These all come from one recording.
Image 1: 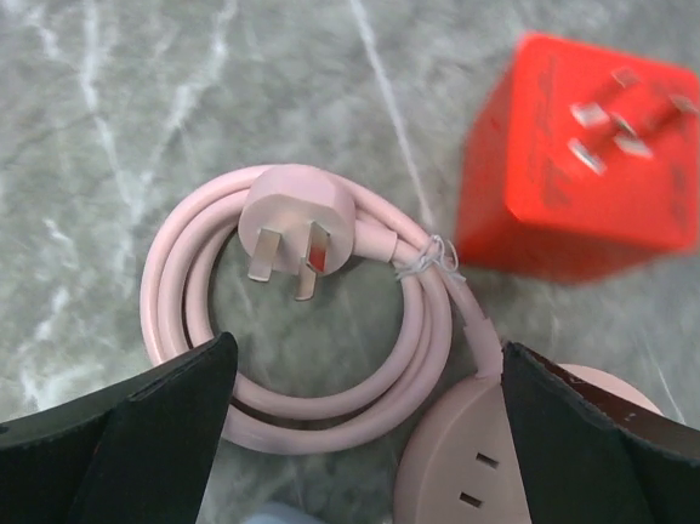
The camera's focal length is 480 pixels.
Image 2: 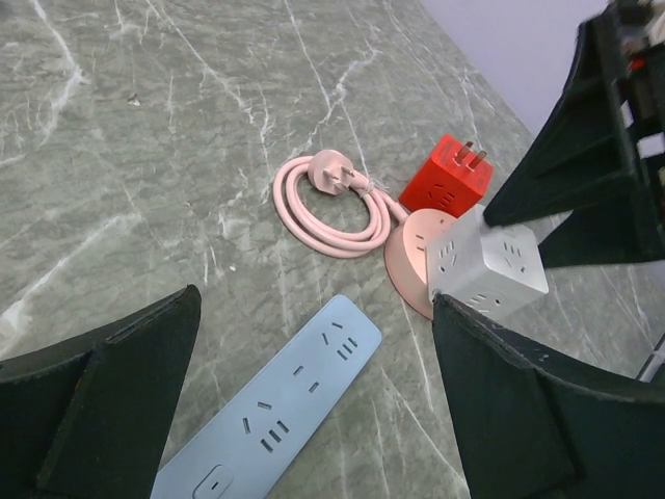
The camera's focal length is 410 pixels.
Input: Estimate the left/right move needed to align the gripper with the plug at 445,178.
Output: right: 4 in
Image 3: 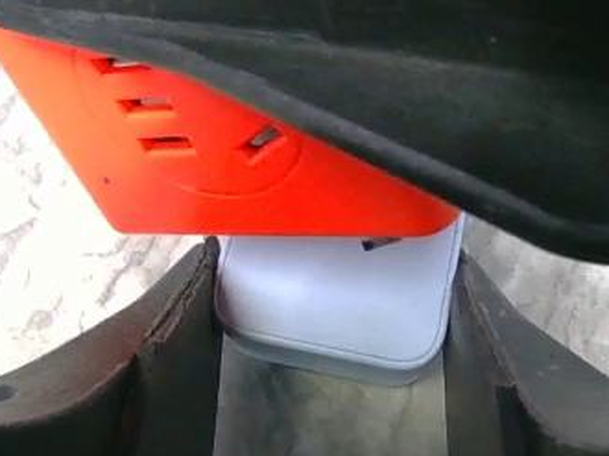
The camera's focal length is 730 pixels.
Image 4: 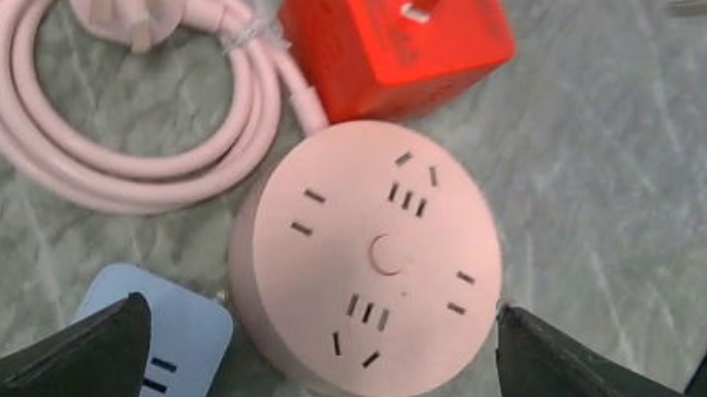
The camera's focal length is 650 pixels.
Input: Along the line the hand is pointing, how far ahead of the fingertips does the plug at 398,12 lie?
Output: 5 in
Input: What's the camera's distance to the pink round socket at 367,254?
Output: 9 in
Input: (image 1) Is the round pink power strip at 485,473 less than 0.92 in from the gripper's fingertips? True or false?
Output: false
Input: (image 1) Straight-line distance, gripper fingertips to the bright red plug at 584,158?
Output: 3 in
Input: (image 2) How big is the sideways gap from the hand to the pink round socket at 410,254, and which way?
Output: right: 3 in
